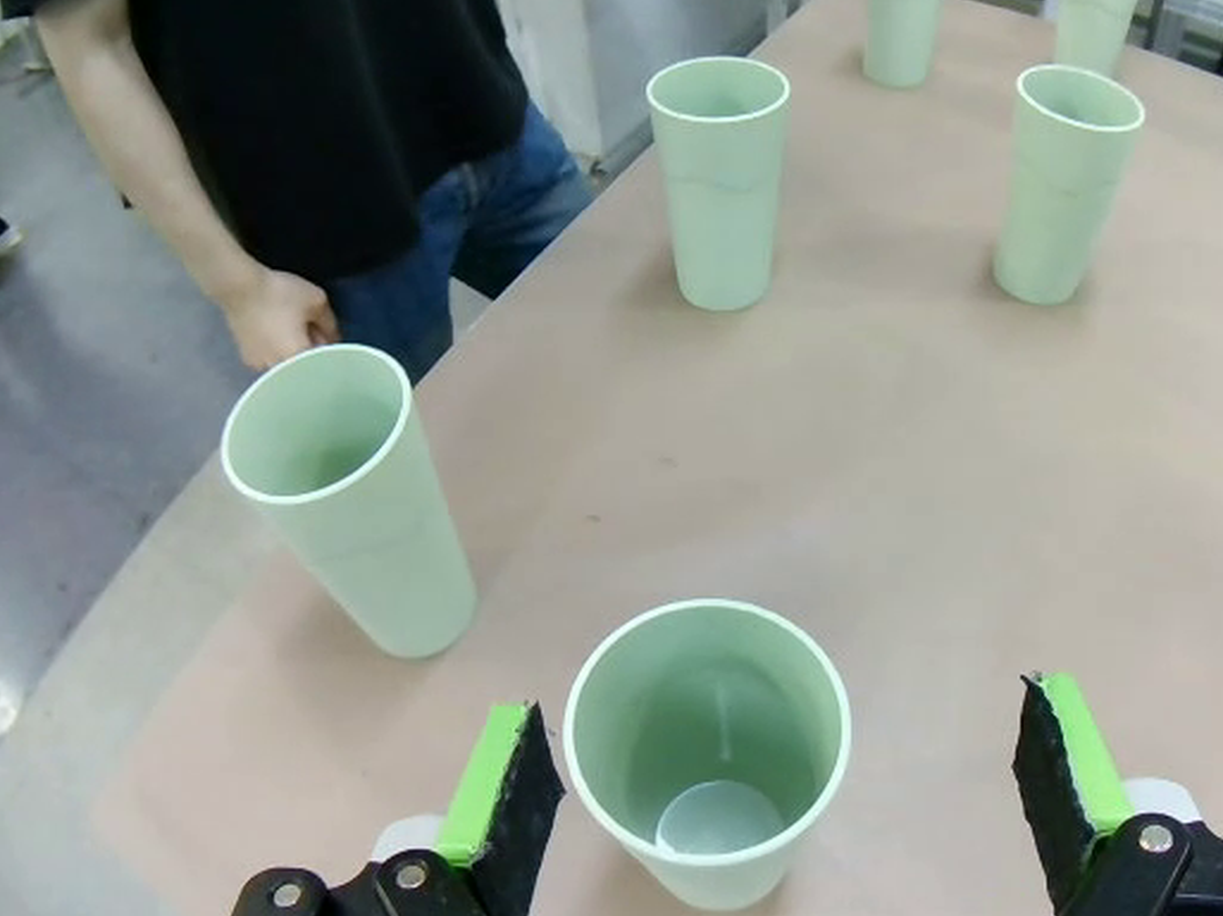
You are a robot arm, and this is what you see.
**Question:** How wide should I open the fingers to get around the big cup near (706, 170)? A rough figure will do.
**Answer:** about 7 centimeters

